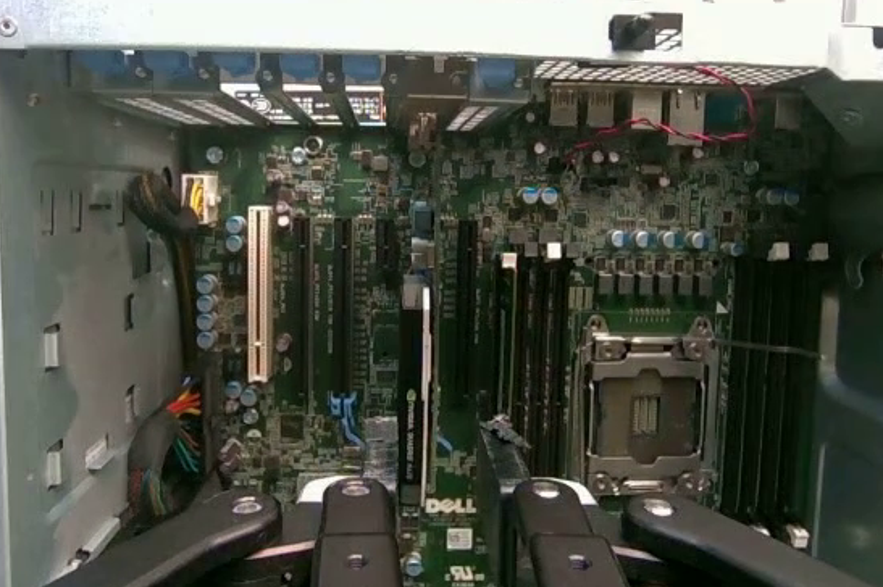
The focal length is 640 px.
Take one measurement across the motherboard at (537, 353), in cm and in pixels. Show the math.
Real size ≈ 26.5 cm
Edge pixels: (218, 383), (732, 335)
Size in pixels = sqrt((732 - 218)^2 + (383 - 335)^2) = 516 px
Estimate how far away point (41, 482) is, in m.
0.194
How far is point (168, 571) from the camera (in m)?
0.082
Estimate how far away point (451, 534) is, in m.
0.331
